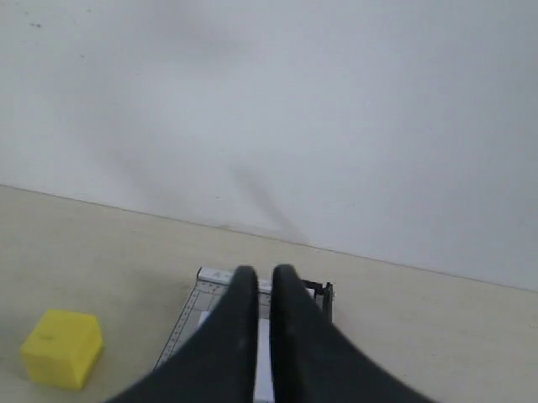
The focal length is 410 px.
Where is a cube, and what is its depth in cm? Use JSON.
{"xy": [62, 348], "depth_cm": 45.7}
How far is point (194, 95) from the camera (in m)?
0.601
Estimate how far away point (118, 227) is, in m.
0.725
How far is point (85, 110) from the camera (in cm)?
66.9
